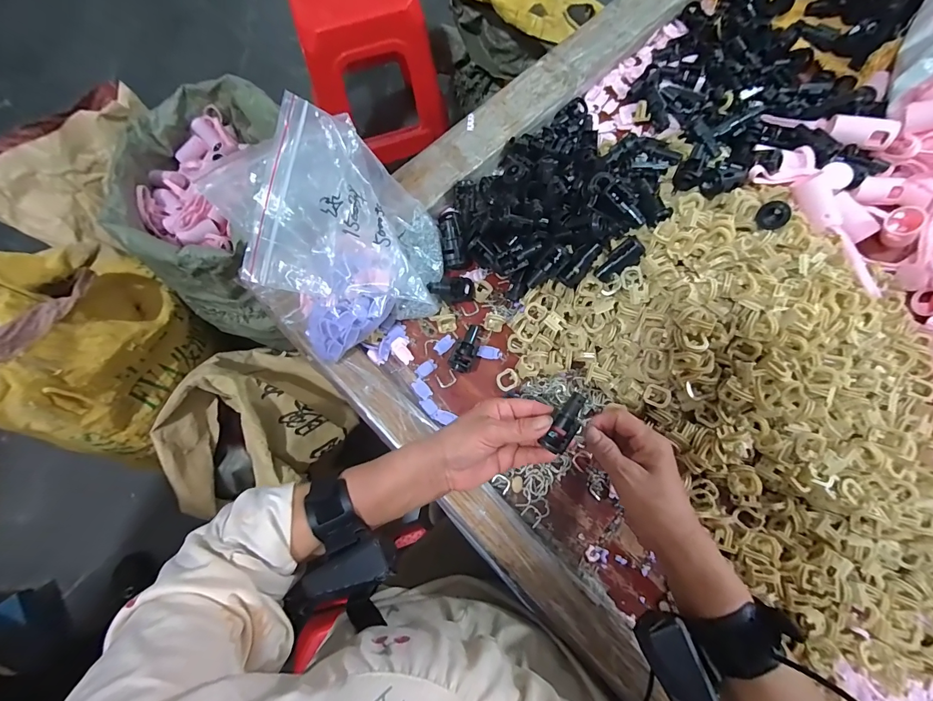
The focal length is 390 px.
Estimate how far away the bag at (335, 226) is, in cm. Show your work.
Edge pixels: (278, 117), (436, 310)
Actual size ≈ 24.9 cm
Apparent size = √((436 − 278)² + (310 − 117)²) = 249 px
Distance = focal length × actual size ÷ apparent size = 390 × 24.9 ÷ 249 = 39.0 cm
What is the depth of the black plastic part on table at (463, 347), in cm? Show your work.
Edge pixels: (476, 325), (456, 372)
Actual size ≈ 5.7 cm
Apparent size = √((476 − 456)² + (372 − 325)²) = 51 px
Distance = focal length × actual size ÷ apparent size = 390 × 5.7 ÷ 51 = 43.6 cm
